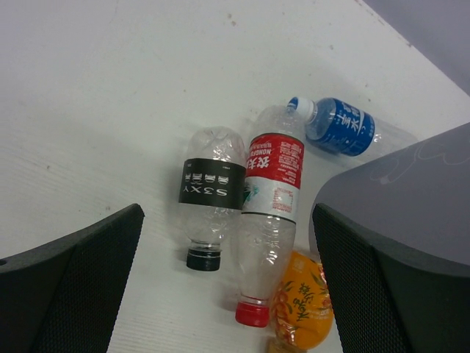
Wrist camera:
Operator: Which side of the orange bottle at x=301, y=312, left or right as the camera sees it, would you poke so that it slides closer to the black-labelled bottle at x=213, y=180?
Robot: right
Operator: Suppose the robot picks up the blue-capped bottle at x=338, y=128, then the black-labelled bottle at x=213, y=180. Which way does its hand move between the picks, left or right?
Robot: left
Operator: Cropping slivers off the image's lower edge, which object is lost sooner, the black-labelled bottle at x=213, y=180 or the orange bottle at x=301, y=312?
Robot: the orange bottle
